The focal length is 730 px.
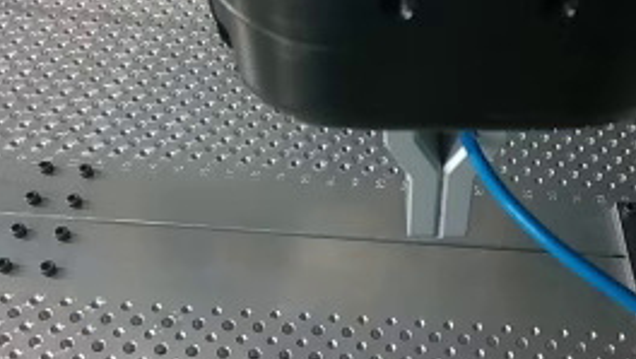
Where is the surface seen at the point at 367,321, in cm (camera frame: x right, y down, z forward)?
(3.4, 9.8, 50.2)

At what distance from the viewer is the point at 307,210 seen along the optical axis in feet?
1.850

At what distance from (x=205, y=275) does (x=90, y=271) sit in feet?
0.260

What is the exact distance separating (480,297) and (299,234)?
5.55 inches

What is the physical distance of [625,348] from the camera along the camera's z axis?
489 millimetres

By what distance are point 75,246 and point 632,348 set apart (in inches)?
15.64

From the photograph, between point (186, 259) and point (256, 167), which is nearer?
point (186, 259)

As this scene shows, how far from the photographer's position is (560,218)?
1.844ft

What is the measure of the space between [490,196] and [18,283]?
350 mm

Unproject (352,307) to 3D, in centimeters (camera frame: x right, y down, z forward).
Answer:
(2.4, 8.9, 50.9)

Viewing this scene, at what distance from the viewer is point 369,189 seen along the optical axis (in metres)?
0.579

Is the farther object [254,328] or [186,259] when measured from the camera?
[186,259]

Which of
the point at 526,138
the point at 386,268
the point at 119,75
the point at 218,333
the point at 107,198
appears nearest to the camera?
the point at 218,333

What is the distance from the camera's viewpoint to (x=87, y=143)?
606 millimetres

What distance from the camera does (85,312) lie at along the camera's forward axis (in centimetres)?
50.6

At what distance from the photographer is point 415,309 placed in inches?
20.02

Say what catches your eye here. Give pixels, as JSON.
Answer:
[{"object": "blue cable", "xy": [615, 295]}]

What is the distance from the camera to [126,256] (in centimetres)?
53.6
